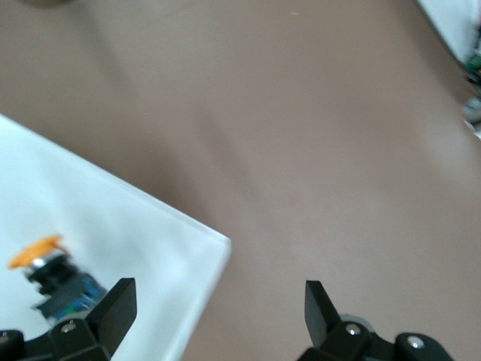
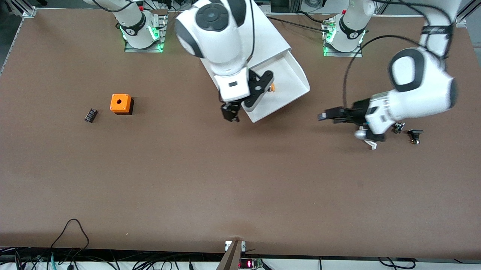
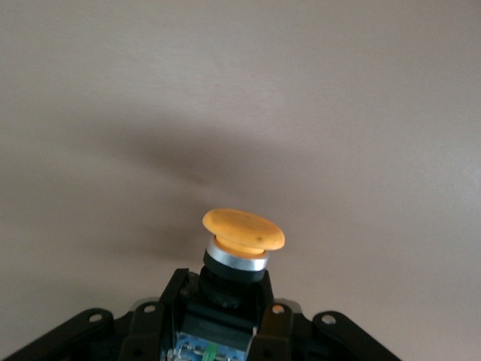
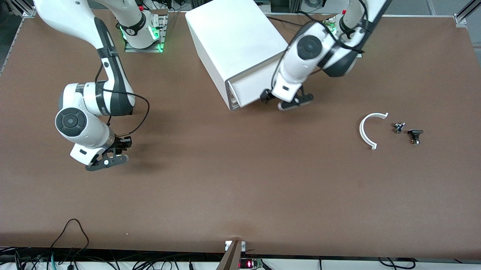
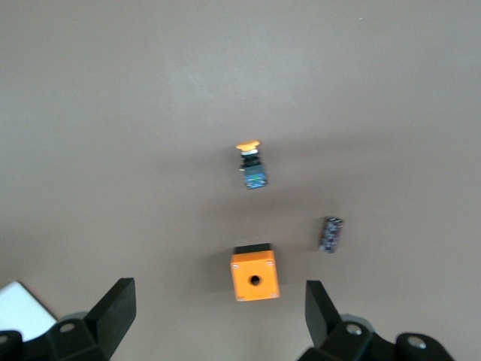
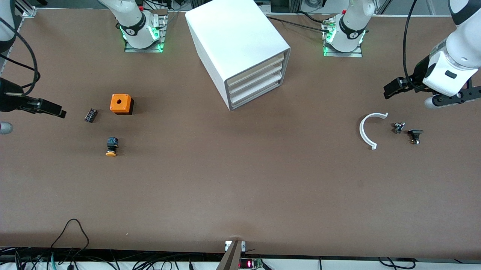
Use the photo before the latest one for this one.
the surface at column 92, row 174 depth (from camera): 537 mm
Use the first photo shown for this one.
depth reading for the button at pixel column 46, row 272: 227 mm
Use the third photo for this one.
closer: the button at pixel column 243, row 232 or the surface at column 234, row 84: the button at pixel column 243, row 232
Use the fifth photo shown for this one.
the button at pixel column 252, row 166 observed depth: 502 mm
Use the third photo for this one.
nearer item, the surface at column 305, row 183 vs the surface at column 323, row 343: the surface at column 323, row 343
